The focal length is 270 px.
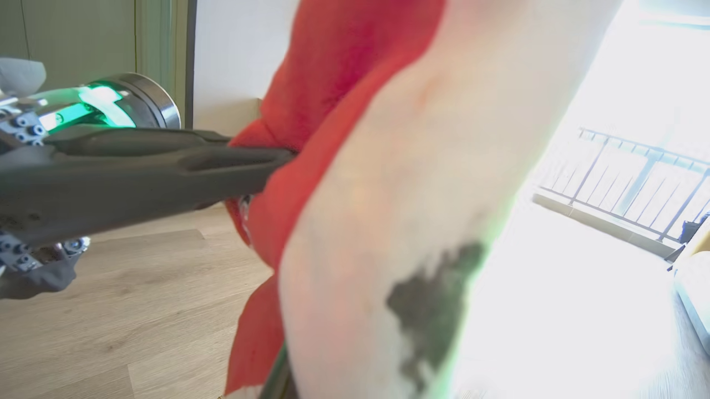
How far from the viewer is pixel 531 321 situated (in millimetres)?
1078

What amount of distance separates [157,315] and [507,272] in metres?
1.475

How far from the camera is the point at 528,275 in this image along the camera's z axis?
1431 mm

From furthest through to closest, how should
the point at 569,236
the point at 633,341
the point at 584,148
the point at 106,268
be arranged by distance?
the point at 584,148 > the point at 569,236 > the point at 633,341 > the point at 106,268

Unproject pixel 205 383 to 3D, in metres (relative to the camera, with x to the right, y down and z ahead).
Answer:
(-0.320, 0.396, 0.579)

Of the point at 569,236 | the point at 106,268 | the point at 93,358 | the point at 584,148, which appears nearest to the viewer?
the point at 93,358

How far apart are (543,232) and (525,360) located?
1.641 metres

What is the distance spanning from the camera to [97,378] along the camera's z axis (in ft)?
1.736

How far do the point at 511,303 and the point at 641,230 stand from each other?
8.040 ft

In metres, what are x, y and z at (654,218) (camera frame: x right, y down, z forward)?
(2.830, 0.175, 2.480)

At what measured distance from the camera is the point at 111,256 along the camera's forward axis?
841mm

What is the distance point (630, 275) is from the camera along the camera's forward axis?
1809 mm

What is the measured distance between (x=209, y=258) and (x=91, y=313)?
13.22 inches

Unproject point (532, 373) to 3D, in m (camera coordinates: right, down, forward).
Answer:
(0.555, 0.541, 0.838)

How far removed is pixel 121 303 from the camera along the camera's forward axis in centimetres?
70.0

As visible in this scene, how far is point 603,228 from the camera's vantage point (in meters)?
2.672

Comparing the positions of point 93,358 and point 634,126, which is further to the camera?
point 634,126

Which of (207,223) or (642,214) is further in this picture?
(642,214)

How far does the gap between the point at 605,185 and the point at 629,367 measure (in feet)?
8.087

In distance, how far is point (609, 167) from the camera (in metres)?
2.698

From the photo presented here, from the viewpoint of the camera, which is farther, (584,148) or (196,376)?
(584,148)

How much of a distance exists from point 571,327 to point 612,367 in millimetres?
179

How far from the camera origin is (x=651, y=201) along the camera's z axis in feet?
8.154
